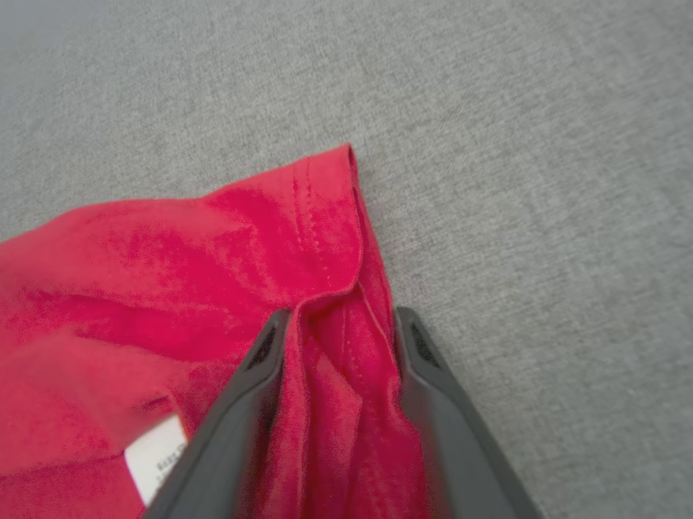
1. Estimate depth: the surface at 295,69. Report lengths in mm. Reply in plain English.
The range from the camera to the surface at 295,69 is 129 millimetres.
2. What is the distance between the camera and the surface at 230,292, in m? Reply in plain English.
In camera coordinates, the surface at 230,292 has a depth of 0.106 metres.
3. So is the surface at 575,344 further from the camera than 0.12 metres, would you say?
no
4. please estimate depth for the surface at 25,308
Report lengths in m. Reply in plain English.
From where the picture was taken, the surface at 25,308 is about 0.120 metres away.
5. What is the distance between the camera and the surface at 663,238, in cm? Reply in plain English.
The surface at 663,238 appears at a camera distance of 8.3 centimetres.
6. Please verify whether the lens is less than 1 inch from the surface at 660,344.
no
